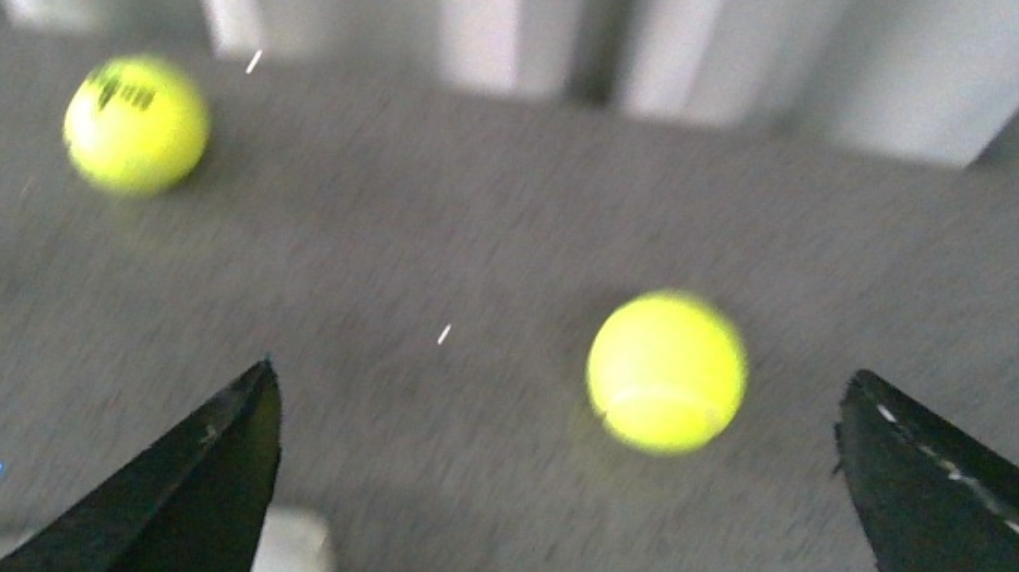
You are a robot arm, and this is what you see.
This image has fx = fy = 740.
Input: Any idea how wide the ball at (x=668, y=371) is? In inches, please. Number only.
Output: 2.5
